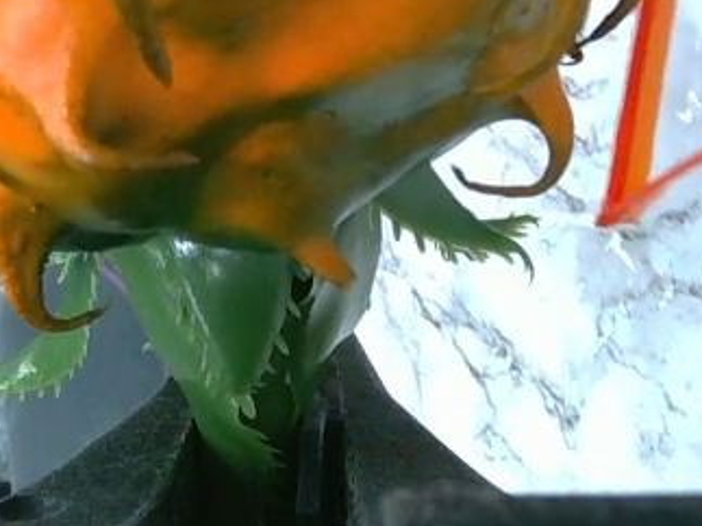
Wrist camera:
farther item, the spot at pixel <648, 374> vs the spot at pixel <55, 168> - The spot at pixel <648, 374>.
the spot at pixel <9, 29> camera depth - 6 centimeters.
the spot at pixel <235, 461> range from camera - 9 centimeters.
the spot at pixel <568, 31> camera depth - 8 centimeters.
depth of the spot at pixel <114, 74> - 6 centimeters.
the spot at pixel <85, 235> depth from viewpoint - 8 centimeters.
